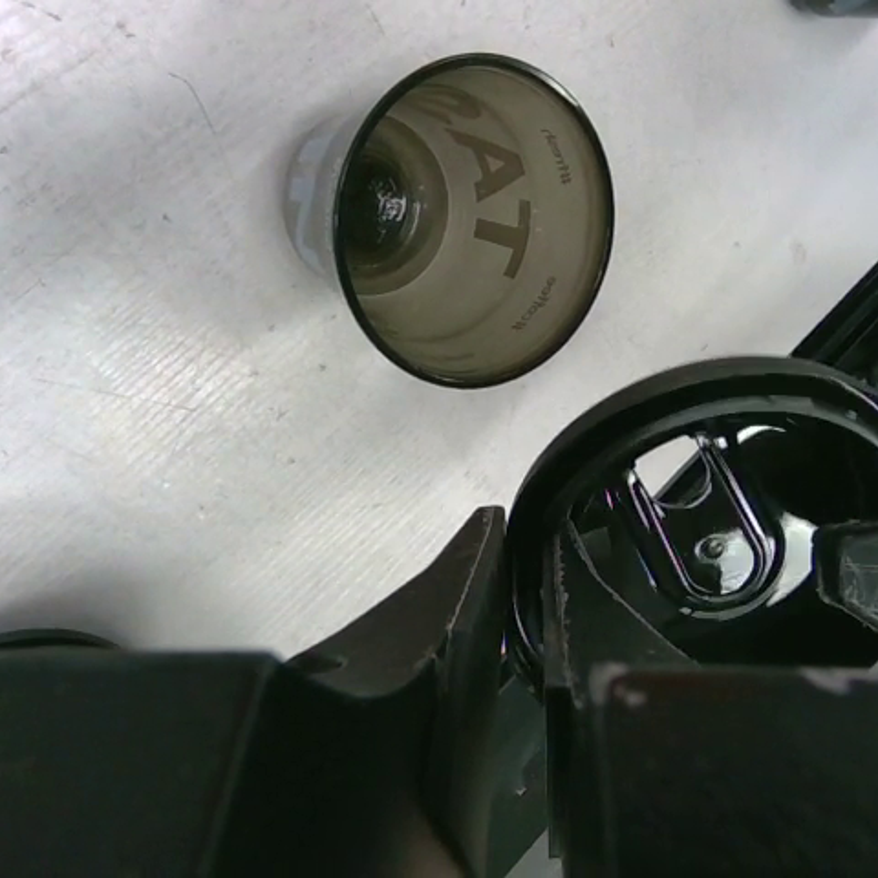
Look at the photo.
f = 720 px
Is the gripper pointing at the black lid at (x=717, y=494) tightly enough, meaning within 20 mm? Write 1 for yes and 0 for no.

0

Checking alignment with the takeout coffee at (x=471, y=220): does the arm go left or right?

left

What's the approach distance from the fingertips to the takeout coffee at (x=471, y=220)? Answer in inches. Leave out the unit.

6

